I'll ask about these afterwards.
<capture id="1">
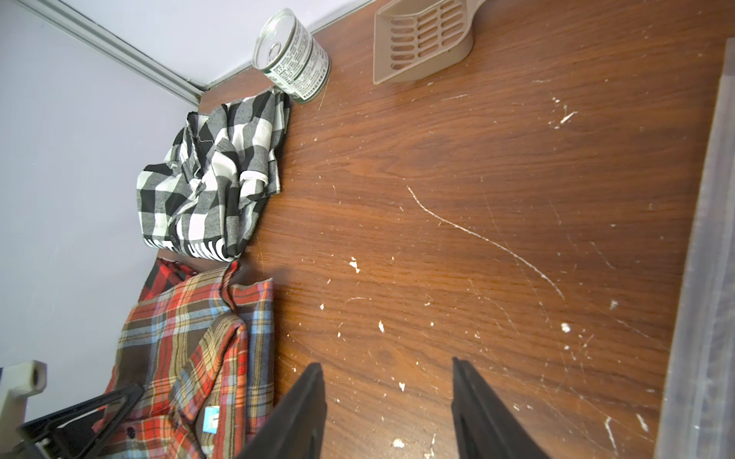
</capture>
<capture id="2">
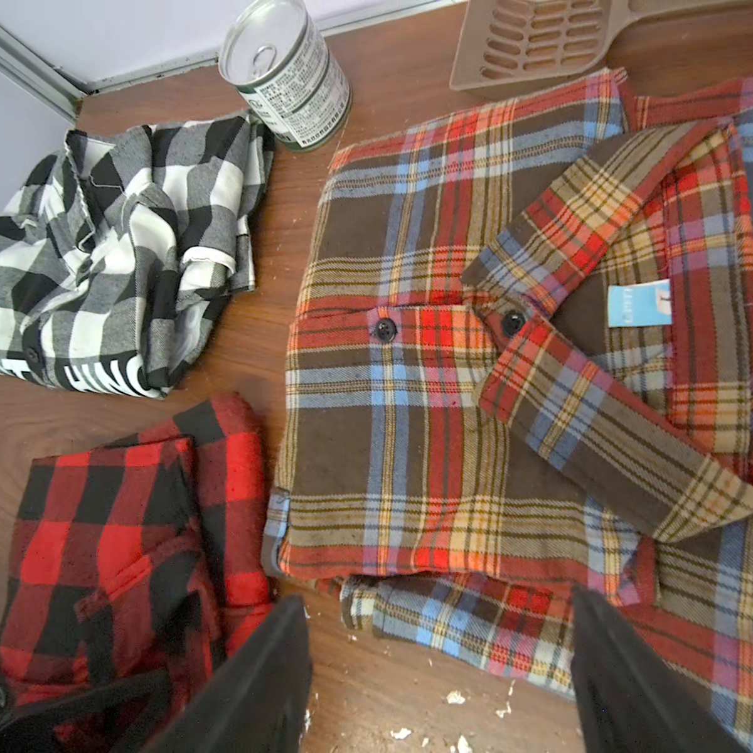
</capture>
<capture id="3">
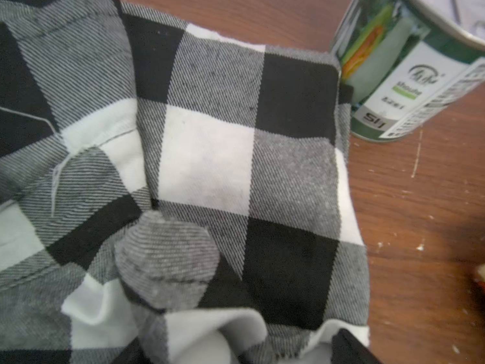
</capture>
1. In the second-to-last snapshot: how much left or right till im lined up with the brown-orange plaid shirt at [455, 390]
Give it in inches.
0.8 inches right
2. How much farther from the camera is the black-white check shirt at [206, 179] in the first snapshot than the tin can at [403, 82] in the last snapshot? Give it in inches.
11.9 inches
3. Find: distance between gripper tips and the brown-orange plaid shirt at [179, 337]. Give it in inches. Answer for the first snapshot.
Roughly 13.4 inches
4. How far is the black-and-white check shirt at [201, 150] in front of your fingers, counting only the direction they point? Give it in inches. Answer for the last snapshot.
Roughly 1.4 inches
